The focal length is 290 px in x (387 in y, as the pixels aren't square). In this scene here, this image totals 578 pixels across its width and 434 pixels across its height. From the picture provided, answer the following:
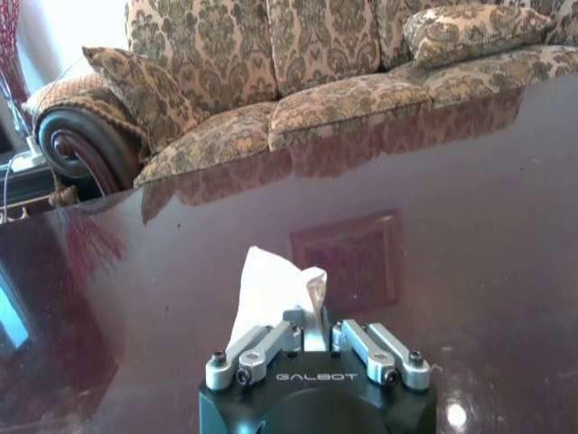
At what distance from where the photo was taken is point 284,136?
1010mm

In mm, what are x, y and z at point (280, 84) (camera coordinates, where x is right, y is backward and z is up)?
(-60, -1517, 529)

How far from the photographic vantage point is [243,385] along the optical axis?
5.29 inches

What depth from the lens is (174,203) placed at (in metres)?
0.562

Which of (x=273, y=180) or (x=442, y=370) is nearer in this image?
(x=442, y=370)

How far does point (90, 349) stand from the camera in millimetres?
309

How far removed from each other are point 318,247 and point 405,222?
0.106 m

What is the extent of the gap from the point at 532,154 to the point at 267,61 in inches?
52.11

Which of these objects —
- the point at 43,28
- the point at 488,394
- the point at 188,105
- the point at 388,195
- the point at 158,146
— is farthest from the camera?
the point at 43,28

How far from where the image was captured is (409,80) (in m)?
1.150

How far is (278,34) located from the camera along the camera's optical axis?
4.885 feet

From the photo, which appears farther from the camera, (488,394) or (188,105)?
(188,105)

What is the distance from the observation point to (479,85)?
0.959 metres

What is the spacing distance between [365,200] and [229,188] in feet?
0.861

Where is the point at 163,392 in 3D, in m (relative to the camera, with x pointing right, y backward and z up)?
(-0.109, -0.247, -0.109)

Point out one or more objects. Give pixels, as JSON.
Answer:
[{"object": "crumpled white paper wad", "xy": [272, 287]}]

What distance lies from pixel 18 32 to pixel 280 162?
7.226 feet

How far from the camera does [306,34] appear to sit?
4.833 feet
